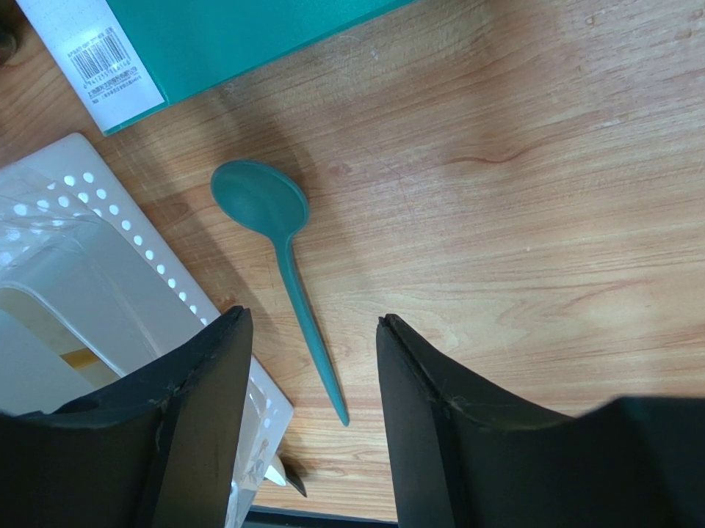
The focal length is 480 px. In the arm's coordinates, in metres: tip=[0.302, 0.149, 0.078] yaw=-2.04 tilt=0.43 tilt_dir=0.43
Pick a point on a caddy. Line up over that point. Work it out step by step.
Caddy: at (17, 275)
Spot straight below the gripper: (367, 218)
Error right in the image ~ -0.093 m
Error up in the image ~ 0.010 m (measured parallel to the ground, though from here the point appears below the landing spot)
Image right, in the arm's axes = (cos(yaw), sin(yaw)) = (cos(-2.04), sin(-2.04)) = (-0.452, -0.892)
Image up, in the arm's axes = (-sin(yaw), cos(yaw)) = (0.892, -0.452)
Move = error right * image right + error up * image up = -0.093 * (-0.452, -0.892) + 0.010 * (0.892, -0.452) = (0.051, 0.078) m
Target = tip + move = (0.302, 0.149) + (0.051, 0.078) = (0.353, 0.227) m
Length of the move = sqrt(0.051**2 + 0.078**2) = 0.093 m
Lined up already (within 0.02 m)? 0.093 >= 0.02, so no
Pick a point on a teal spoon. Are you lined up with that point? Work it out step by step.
Teal spoon: at (277, 215)
Spot straight below the gripper: (367, 218)
Error right in the image ~ -0.037 m
Error up in the image ~ 0.000 m
Image right, in the arm's axes = (cos(yaw), sin(yaw)) = (cos(-2.04), sin(-2.04)) = (-0.452, -0.892)
Image up, in the arm's axes = (-sin(yaw), cos(yaw)) = (0.892, -0.452)
Move = error right * image right + error up * image up = -0.037 * (-0.452, -0.892) + 0.000 * (0.892, -0.452) = (0.017, 0.033) m
Target = tip + move = (0.302, 0.149) + (0.017, 0.033) = (0.319, 0.182) m
Length of the move = sqrt(0.017**2 + 0.033**2) = 0.037 m
Lined up (within 0.02 m)? 0.037 >= 0.02, so no
